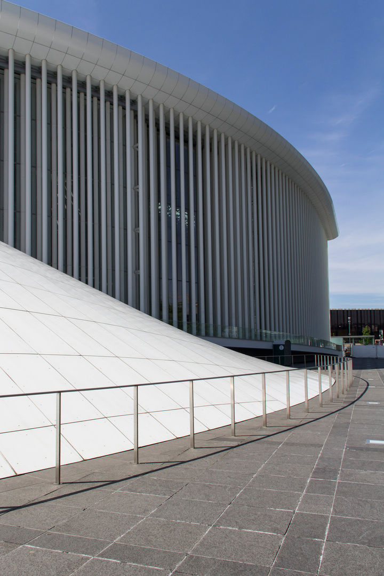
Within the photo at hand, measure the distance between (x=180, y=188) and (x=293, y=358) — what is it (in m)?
12.9

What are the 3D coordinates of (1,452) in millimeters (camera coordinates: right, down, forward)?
(-1988, 1710, 4672)

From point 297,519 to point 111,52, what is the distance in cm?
2492

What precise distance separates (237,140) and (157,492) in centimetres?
3096

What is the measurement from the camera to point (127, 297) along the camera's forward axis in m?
24.9

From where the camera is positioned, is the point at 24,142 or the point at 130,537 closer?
the point at 130,537

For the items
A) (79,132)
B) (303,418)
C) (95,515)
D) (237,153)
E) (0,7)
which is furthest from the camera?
(237,153)

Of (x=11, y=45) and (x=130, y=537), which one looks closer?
(x=130, y=537)

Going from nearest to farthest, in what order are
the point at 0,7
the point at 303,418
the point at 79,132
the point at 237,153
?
the point at 303,418, the point at 0,7, the point at 79,132, the point at 237,153

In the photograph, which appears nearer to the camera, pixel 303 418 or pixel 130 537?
pixel 130 537

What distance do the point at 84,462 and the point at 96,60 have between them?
23296 mm

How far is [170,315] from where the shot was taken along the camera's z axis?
2666 centimetres

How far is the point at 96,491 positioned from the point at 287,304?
35754 mm

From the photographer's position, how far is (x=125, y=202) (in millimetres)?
26406

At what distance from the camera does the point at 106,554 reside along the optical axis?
9.21 feet

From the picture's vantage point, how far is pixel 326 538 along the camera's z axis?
3.04 meters

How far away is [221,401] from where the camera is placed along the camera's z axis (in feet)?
25.8

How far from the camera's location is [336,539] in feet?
9.92

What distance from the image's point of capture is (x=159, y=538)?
3.03 m

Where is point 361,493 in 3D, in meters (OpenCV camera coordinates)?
(1.52, 1.83, 4.00)

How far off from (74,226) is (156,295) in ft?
19.0

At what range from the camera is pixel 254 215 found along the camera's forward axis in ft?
113

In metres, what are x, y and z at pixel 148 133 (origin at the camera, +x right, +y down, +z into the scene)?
(-2.76, -9.83, 28.44)
